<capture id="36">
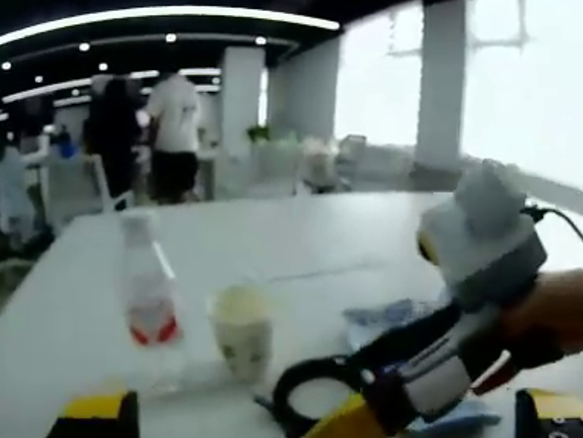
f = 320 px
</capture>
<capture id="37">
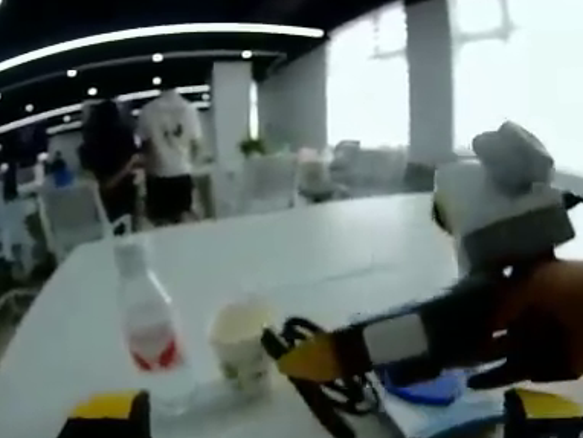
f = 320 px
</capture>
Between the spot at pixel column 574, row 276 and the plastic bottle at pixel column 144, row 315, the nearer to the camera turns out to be the spot at pixel column 574, row 276.
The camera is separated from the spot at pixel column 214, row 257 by 28.0 inches.
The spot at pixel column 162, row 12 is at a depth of 126.9 inches.
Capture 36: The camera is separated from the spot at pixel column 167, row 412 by 9.6 inches.
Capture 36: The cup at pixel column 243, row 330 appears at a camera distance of 10.5 inches.
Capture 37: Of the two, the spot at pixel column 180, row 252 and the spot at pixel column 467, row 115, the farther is the spot at pixel column 467, row 115.
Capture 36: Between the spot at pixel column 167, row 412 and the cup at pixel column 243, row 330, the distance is 4.4 inches.
